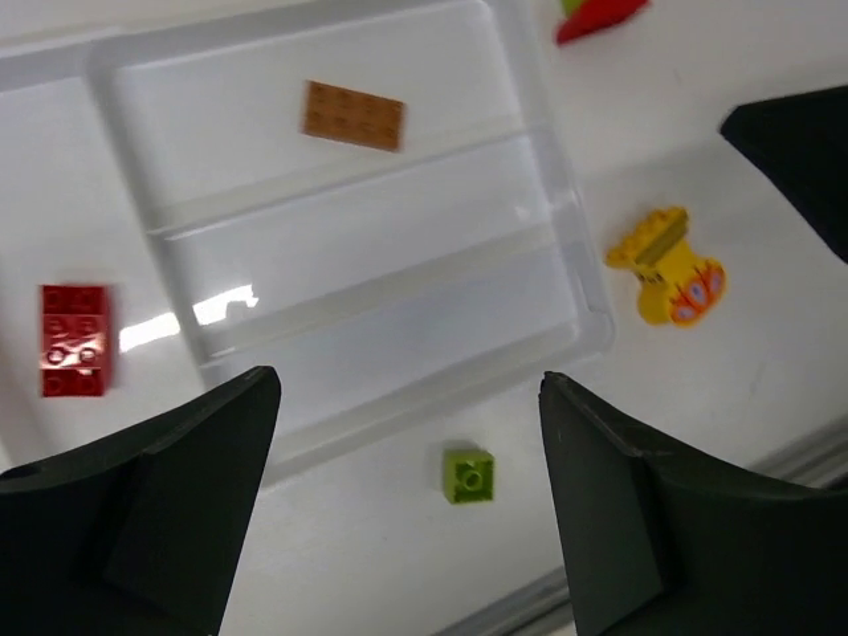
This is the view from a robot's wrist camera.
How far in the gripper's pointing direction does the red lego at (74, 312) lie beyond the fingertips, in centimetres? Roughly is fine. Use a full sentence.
Moving straight along its axis, the tool tip reaches the level of the red lego at (74, 312) after 10 cm.
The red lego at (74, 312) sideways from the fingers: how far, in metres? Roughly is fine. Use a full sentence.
The side offset from the fingertips to the red lego at (74, 312) works out to 0.19 m left.
